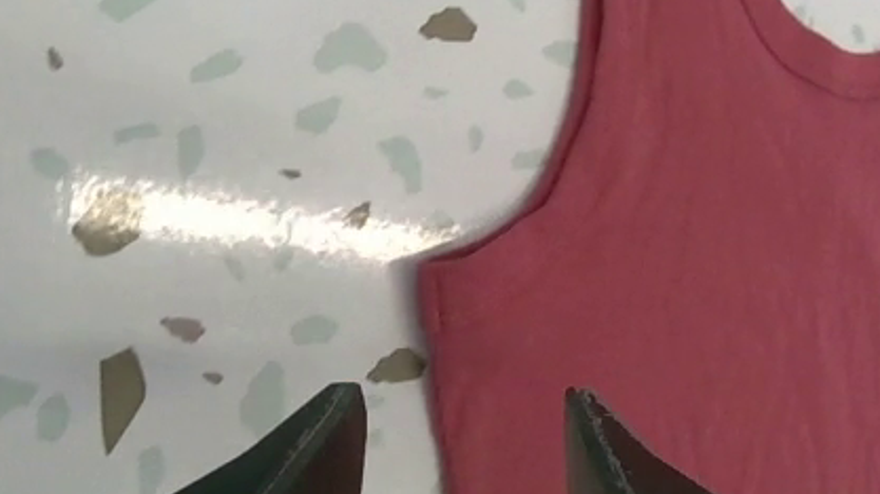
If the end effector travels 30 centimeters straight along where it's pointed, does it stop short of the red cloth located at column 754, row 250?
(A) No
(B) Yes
(A)
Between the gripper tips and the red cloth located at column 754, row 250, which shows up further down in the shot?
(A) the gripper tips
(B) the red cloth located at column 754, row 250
(A)
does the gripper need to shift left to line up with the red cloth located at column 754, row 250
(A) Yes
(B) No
(B)
